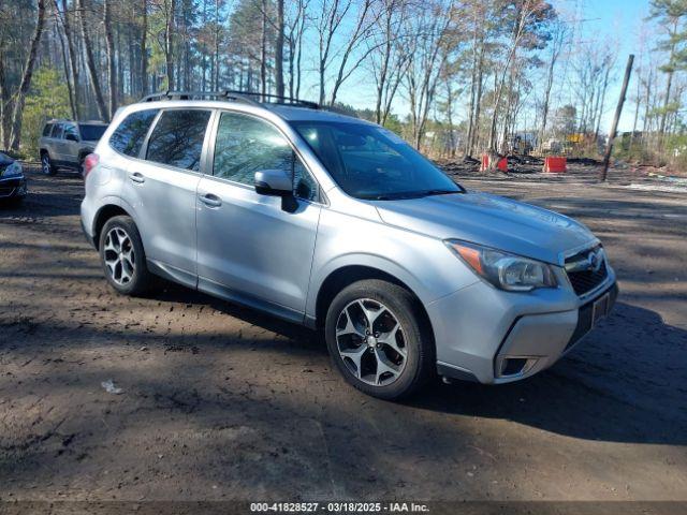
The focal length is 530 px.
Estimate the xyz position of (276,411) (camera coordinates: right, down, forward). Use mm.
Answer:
(-407, 935, 3236)

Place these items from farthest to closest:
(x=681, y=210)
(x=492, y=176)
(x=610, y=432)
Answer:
(x=492, y=176), (x=681, y=210), (x=610, y=432)

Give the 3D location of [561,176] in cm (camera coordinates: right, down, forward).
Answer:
(1100, -408, 2686)

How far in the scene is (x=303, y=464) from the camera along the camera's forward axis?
273cm

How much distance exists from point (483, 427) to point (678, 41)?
1982 inches

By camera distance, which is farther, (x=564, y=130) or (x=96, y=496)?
(x=564, y=130)

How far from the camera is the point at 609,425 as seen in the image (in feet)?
10.7

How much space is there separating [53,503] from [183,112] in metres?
3.30

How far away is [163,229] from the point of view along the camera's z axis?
4512 mm

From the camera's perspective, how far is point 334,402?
337 centimetres

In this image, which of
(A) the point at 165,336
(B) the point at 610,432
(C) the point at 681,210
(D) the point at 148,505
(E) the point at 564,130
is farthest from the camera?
(E) the point at 564,130

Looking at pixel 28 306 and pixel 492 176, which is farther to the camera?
pixel 492 176

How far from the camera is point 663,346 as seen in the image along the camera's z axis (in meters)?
4.59

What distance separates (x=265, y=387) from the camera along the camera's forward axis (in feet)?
11.6

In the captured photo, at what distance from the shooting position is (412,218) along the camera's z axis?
128 inches

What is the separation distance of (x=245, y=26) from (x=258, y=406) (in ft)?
132

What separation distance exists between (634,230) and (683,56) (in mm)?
41916

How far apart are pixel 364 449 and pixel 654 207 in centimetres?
1265

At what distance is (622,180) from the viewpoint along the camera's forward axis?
2441 cm

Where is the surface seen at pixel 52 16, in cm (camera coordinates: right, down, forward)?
(-1222, -1011, 2236)

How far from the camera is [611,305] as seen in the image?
3648mm

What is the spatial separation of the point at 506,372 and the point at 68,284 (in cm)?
461

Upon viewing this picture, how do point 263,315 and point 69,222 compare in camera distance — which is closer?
point 263,315
